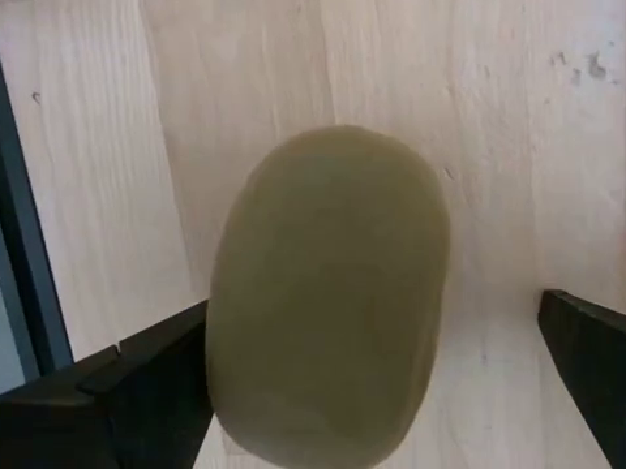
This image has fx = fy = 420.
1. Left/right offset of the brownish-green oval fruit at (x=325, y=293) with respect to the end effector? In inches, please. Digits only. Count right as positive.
-0.6
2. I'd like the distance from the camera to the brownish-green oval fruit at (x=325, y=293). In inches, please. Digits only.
3.0
